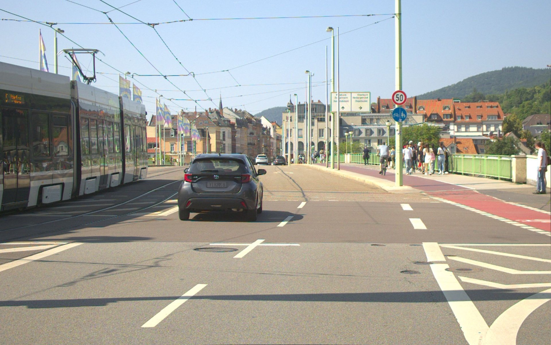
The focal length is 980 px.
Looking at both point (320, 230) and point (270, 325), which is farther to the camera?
point (320, 230)

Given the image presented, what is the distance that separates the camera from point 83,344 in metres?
7.84

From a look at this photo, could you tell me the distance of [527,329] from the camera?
342 inches

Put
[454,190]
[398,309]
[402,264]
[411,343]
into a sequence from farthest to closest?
[454,190]
[402,264]
[398,309]
[411,343]

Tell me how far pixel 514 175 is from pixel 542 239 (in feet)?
76.5

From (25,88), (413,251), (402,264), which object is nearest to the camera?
(402,264)

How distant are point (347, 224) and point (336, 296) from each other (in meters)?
9.87

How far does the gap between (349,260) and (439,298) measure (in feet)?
12.1

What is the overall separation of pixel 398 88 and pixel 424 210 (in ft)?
45.6

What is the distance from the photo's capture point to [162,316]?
9134 millimetres

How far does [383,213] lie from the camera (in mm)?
24347

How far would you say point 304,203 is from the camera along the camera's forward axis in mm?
27971

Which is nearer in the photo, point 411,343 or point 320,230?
point 411,343

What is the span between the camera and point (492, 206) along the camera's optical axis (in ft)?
91.9

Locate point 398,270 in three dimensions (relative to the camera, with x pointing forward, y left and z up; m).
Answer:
(13.03, -1.65, -1.34)

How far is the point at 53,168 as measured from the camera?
83.6 ft

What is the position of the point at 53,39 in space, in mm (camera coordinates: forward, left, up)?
(68784, 15414, 8968)

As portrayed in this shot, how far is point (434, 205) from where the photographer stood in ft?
91.8

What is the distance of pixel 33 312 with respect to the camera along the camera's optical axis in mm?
9411

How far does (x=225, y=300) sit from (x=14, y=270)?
372cm

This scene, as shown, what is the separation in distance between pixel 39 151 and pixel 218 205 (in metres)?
6.14

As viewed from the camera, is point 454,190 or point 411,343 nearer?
point 411,343

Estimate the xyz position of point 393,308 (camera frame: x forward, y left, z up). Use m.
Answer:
(9.82, -1.19, -1.38)
